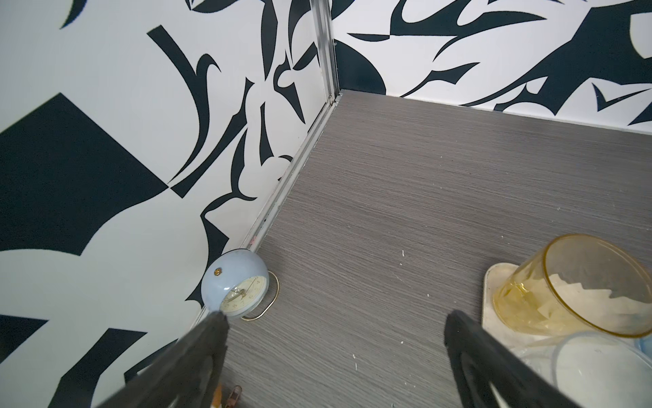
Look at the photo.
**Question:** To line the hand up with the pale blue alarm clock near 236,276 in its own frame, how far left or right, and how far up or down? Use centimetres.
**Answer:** It's 12.2cm to the left and 13.2cm down in the gripper's frame.

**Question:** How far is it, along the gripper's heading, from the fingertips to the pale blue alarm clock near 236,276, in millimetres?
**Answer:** About 158mm.

